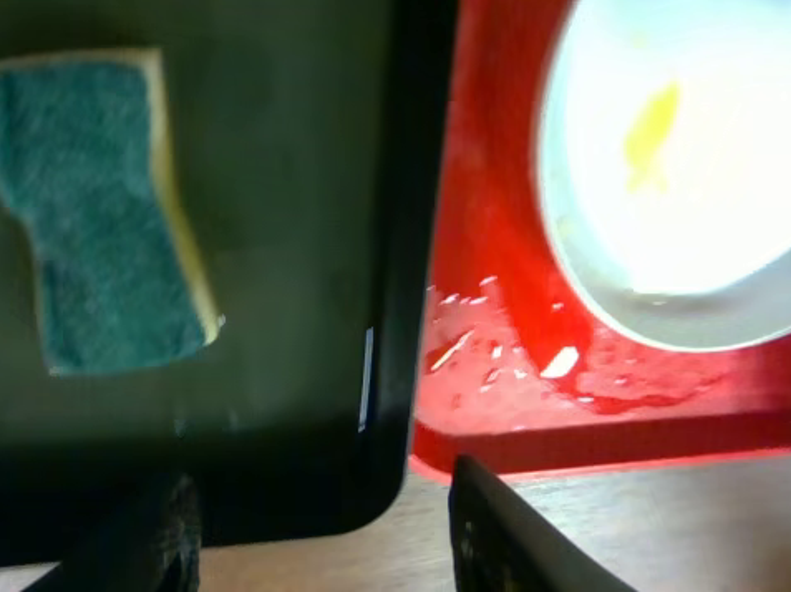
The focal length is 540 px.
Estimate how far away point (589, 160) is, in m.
0.200
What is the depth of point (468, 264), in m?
0.210
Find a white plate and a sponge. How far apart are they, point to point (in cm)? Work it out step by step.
White plate: pixel (698, 121), depth ≈ 20.3 cm
Sponge: pixel (60, 111), depth ≈ 14.1 cm
Difference across the image ≈ 21.3 cm
Depth difference = 20.3 − 14.1 = 6.2 cm
Straight-line distance = √(difference across the image² + depth difference²) = √(21.3² + 6.2²) = 22.2 cm
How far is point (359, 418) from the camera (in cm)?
22.3
